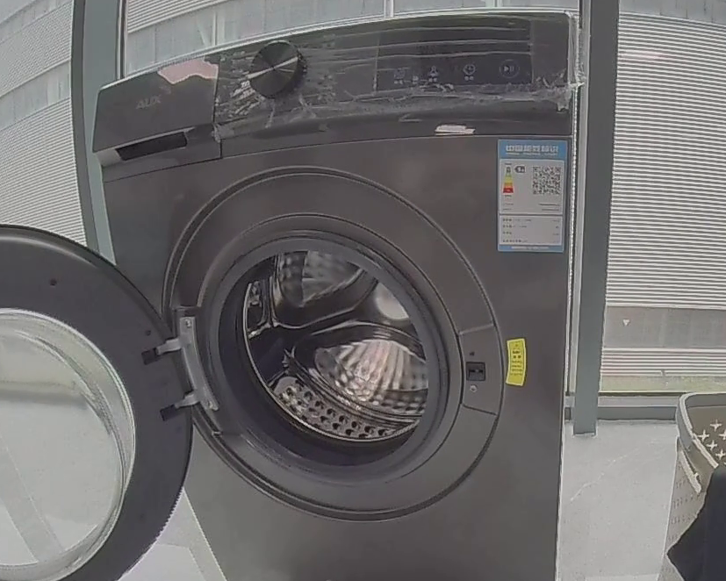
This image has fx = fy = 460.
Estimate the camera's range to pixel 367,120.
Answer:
Maybe 0.461 m.
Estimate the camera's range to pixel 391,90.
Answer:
Maybe 0.442 m.
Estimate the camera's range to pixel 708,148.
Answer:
Maybe 0.959 m.
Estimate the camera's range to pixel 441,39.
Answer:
Maybe 0.421 m.
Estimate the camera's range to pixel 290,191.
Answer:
Maybe 0.517 m.
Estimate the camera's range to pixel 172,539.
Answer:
Maybe 0.968 m.
